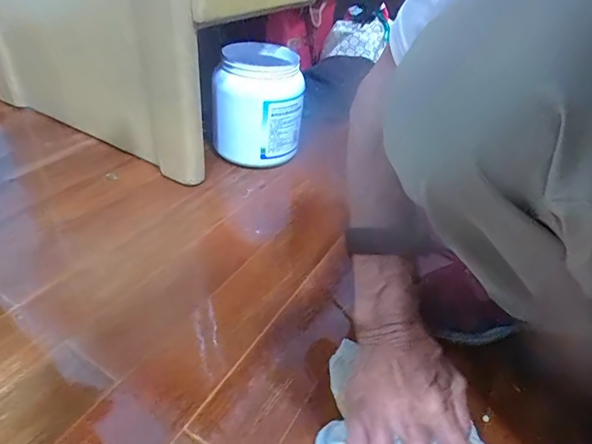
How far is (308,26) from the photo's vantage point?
891 millimetres

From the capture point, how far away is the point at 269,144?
2.036 ft

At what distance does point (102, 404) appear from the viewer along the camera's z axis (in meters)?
0.338

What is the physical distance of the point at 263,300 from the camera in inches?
17.61

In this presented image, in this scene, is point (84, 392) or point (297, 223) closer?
point (84, 392)

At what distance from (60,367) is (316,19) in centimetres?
80.6

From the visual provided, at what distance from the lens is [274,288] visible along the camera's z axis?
0.461 meters

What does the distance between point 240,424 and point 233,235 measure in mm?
245

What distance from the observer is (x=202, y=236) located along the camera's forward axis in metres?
0.519

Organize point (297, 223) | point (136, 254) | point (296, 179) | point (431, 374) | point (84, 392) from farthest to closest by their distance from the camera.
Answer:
point (296, 179)
point (297, 223)
point (136, 254)
point (84, 392)
point (431, 374)

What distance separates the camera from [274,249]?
510 millimetres

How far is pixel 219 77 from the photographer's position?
592 mm

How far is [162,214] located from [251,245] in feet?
0.424

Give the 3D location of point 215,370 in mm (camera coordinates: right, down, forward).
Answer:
(-74, 137, 376)

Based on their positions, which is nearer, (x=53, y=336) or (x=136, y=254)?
(x=53, y=336)

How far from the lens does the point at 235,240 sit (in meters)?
0.522

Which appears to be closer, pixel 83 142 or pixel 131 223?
pixel 131 223

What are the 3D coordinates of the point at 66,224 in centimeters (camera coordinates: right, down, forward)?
(-29.4, 0.3, 52.1)

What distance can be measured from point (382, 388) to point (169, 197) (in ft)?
1.274

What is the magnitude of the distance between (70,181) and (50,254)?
148 mm

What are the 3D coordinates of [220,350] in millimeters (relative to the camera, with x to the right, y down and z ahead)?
(-73, 123, 392)

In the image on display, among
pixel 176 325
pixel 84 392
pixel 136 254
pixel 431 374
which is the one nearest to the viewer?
pixel 431 374

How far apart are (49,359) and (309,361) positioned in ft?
0.770
